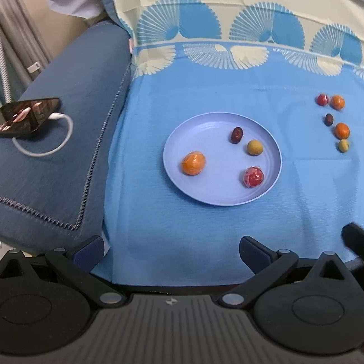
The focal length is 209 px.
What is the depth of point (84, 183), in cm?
29.6
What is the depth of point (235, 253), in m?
0.269
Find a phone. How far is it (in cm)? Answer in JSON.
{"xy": [22, 118], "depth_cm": 23.7}
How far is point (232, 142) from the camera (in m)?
0.359
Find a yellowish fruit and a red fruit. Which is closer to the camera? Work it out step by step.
Yellowish fruit: pixel (255, 147), depth ≈ 32.9 cm
Red fruit: pixel (253, 176), depth ≈ 29.7 cm
Comparison: 29.7 < 32.9
Closer: red fruit
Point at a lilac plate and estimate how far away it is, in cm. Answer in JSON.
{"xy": [207, 193], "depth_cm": 31.8}
